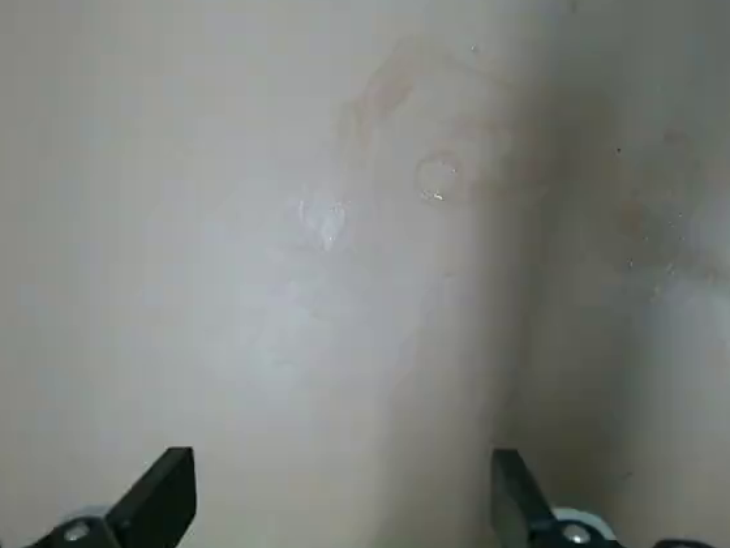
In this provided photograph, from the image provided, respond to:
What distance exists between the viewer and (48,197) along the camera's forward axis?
0.611 m

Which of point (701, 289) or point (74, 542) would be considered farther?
point (701, 289)

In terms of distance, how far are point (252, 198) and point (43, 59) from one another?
280mm

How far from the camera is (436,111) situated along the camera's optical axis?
0.558m

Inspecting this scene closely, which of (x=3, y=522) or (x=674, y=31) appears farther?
(x=3, y=522)

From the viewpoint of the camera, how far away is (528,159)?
0.559 metres

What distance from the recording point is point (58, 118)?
592 mm

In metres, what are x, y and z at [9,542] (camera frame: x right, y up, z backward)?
(-0.503, -0.380, -0.707)

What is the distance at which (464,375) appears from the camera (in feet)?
2.004

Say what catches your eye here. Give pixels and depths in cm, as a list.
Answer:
- brown tabletop (282, 364): 62.6 cm

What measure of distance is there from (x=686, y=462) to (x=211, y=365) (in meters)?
0.604

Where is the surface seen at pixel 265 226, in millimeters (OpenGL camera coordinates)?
(-116, 55, -596)

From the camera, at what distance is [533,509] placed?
10.5cm

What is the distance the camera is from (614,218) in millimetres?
563

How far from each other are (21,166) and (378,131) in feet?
1.396

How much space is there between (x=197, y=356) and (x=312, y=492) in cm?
23.2

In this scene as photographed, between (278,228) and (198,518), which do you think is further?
(198,518)

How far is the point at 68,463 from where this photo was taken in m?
0.677
